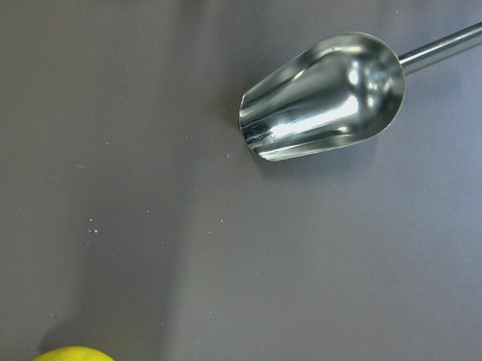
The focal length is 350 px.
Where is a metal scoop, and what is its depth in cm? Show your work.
Position in the image: (335, 95)
Edge pixels: (349, 33), (377, 133)
Span in the image = sqrt((377 - 349)**2 + (133 - 33)**2) = 104 px
True span ~ 9.2 cm
Depth = focal length * true span / span in the image = 350 * 9.2 / 104 = 31.0 cm
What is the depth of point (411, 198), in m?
0.342
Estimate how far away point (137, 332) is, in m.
0.323
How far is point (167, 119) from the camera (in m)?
0.332
